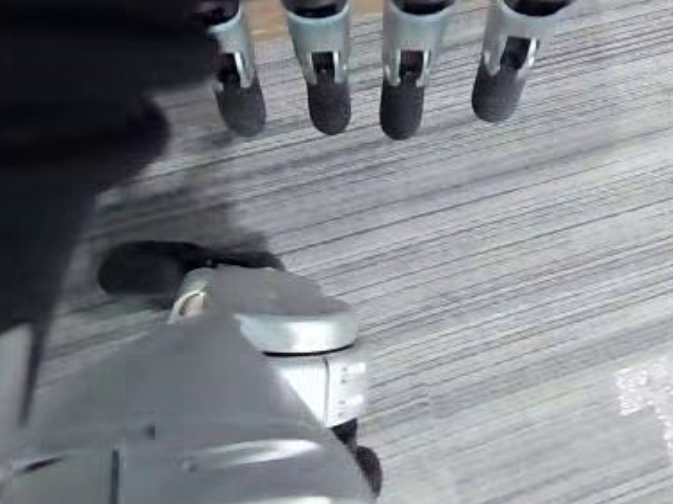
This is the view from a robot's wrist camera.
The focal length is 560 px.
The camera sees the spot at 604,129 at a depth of 62 cm.
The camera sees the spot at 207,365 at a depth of 26 cm.
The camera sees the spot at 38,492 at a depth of 19 cm.
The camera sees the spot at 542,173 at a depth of 62 cm.
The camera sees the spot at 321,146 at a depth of 56 cm.
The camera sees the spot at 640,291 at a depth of 65 cm.
